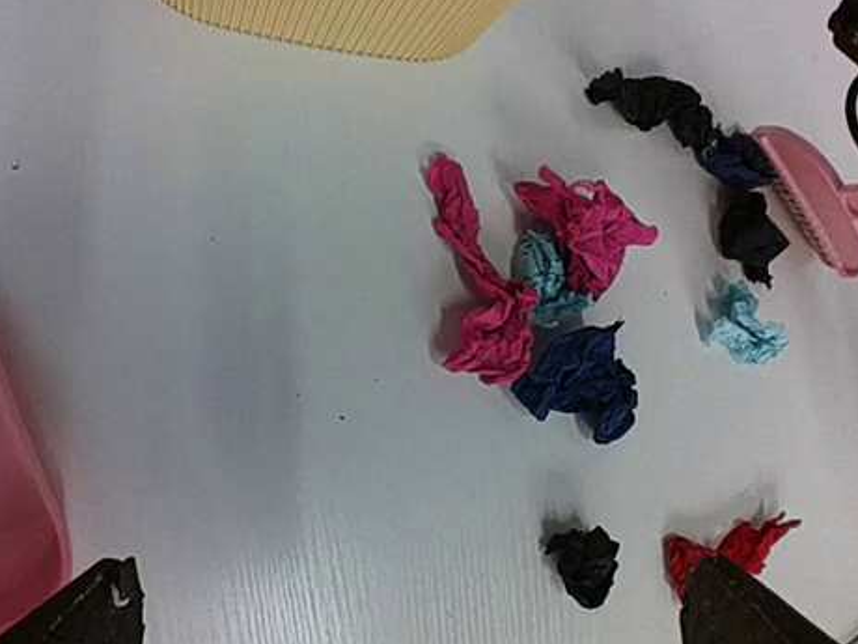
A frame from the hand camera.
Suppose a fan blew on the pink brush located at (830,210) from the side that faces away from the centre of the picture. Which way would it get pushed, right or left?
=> Left
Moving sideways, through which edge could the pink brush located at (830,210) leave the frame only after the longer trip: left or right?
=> Left
